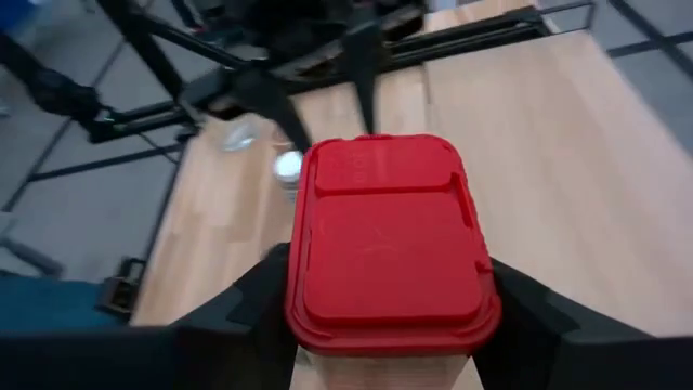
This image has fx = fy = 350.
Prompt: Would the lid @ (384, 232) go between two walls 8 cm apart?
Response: yes

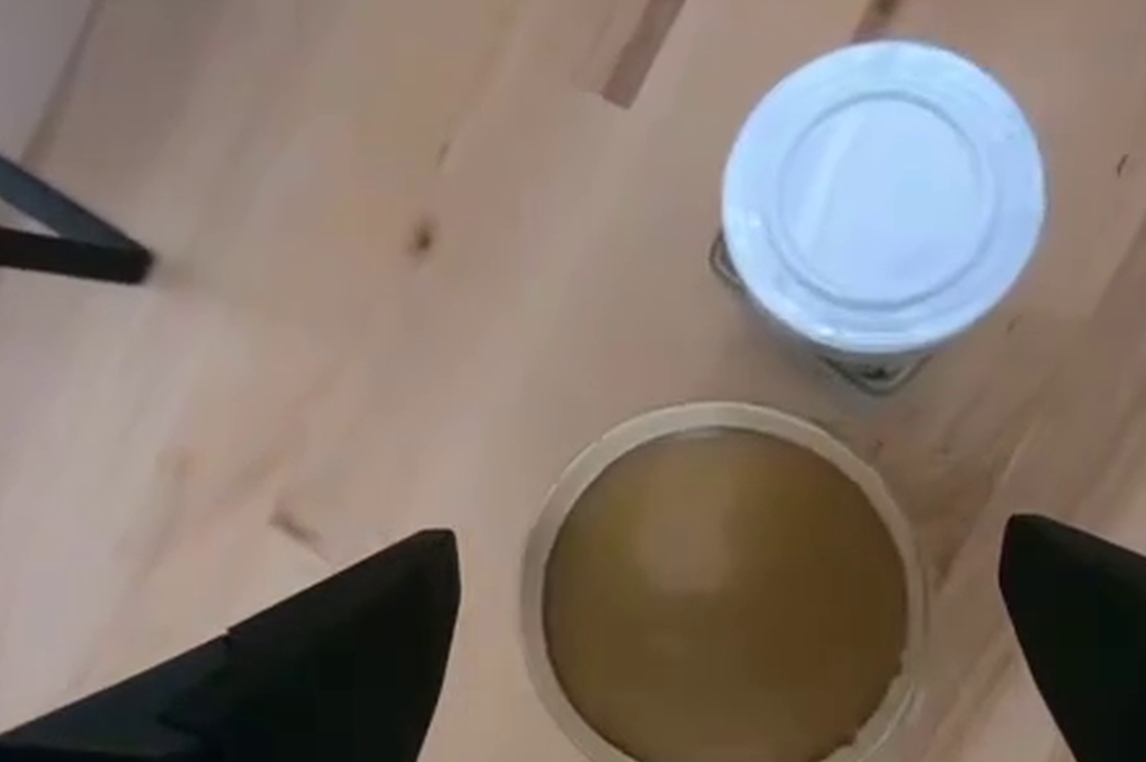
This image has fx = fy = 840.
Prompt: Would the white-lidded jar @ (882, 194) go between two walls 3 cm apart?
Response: no

